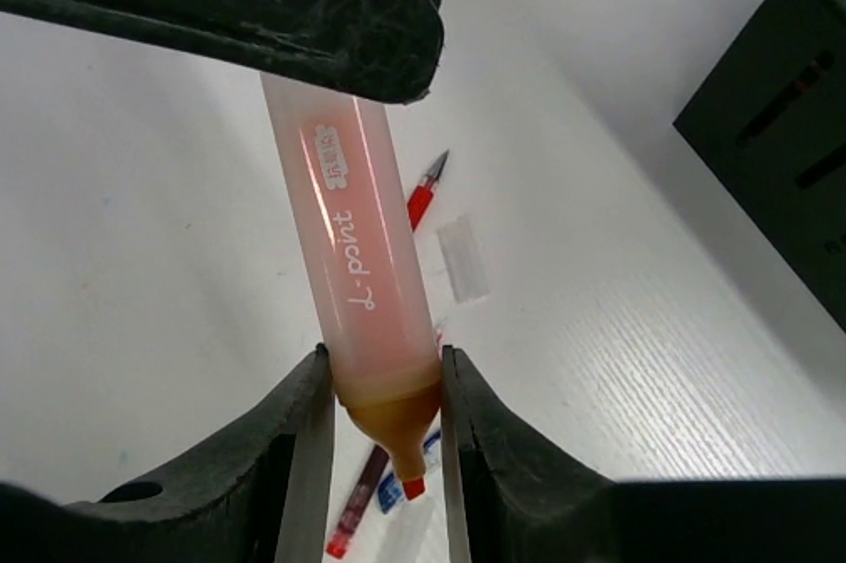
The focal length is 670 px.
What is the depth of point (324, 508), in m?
0.12
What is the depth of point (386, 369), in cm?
13.7
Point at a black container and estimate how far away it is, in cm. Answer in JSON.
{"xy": [816, 121], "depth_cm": 25.4}
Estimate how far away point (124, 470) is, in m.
0.33
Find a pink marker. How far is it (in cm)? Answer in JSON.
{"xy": [332, 138], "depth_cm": 13.6}
